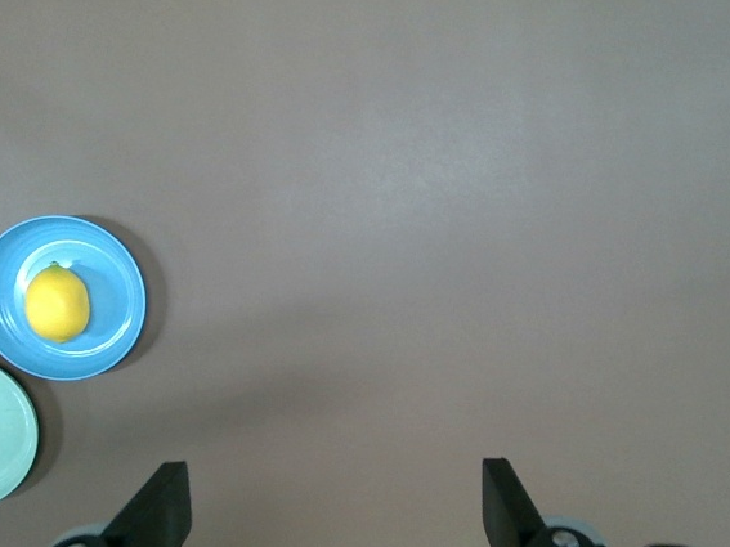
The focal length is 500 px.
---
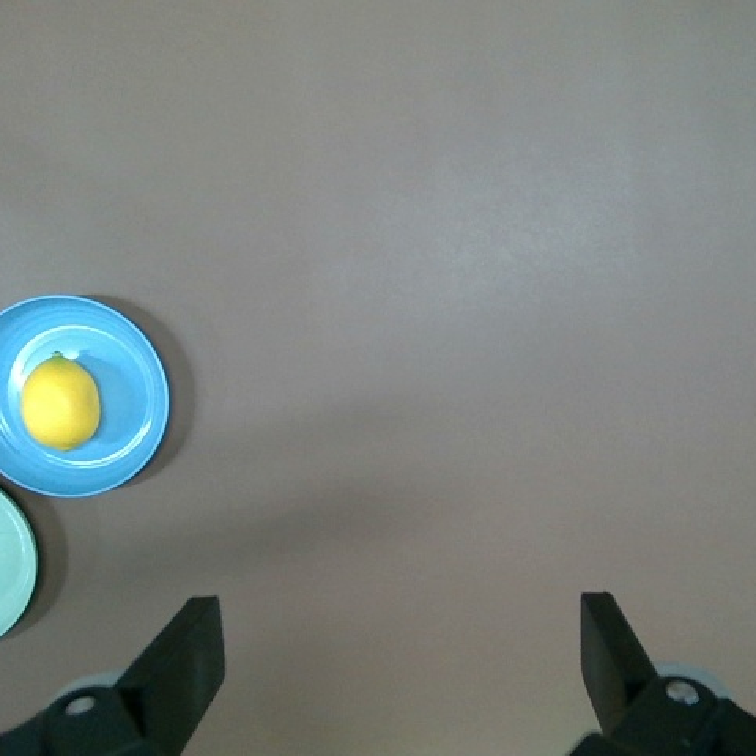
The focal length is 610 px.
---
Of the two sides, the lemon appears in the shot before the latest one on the left.
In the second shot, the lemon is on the left.
